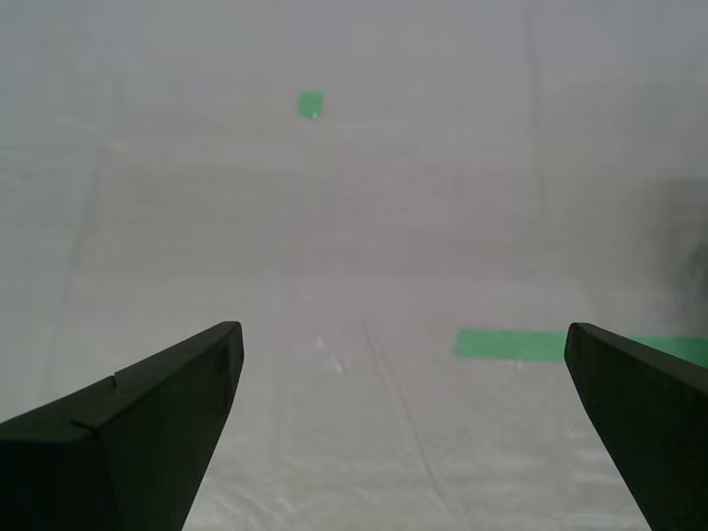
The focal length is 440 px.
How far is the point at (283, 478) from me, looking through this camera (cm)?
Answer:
approximately 26.6 centimetres
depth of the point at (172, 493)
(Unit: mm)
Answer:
approximately 75 millimetres
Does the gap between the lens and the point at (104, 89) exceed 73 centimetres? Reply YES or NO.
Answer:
NO
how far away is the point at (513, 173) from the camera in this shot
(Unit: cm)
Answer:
approximately 31.4 centimetres
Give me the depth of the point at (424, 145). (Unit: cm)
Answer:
approximately 32.5 centimetres
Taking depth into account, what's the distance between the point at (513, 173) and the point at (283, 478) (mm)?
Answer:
approximately 259 millimetres
